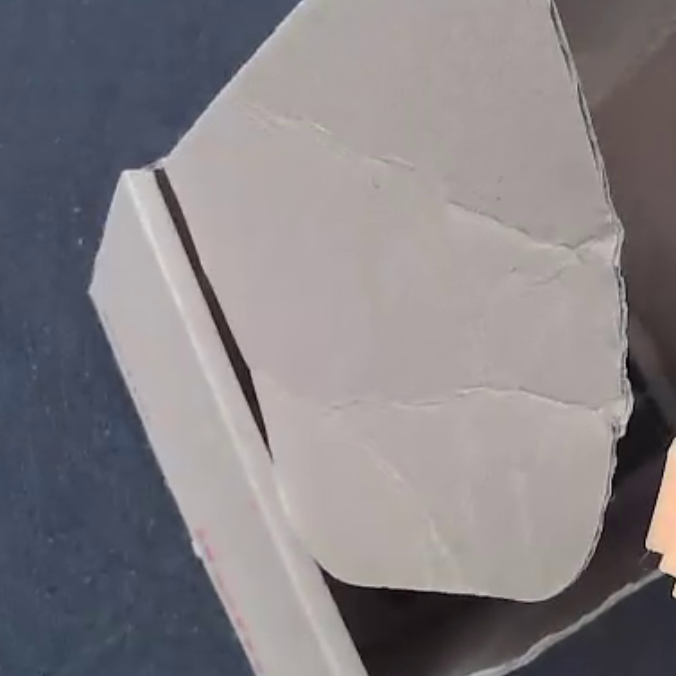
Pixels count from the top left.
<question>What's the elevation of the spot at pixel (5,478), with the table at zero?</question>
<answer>Approximately 0 millimeters.</answer>
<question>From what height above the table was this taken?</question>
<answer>Approximately 268 millimeters.</answer>
